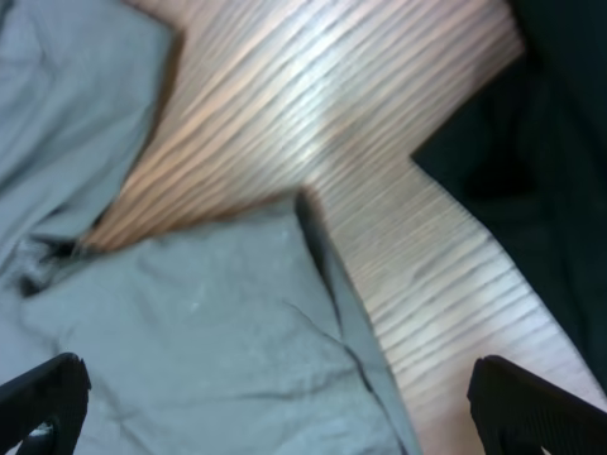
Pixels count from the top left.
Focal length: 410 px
<question>Which vertical line of a 3x3 composition grid lies farther from the black garment located at 555,156: left or right?</question>
<answer>left</answer>
<question>To push the grey cloth located at 204,317 off the nearer of the photo's left and right edges, which side of it do I poke, left or right?</question>
<answer>right</answer>
